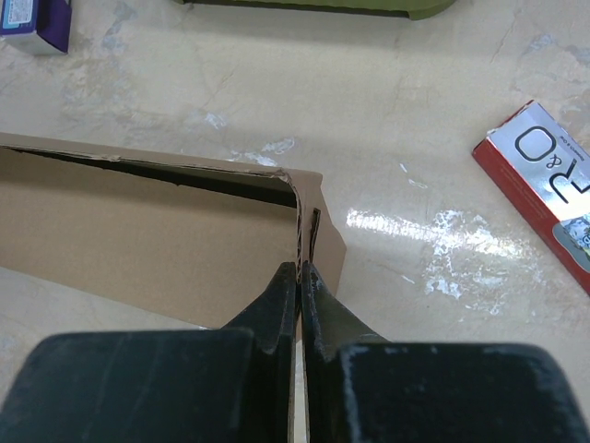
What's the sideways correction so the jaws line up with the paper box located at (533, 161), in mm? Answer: 173 right
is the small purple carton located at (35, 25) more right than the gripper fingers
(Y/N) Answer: N
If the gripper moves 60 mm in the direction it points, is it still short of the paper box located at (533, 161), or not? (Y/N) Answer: Y
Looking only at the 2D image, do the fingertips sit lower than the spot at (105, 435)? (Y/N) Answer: N
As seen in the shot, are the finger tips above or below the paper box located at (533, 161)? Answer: below
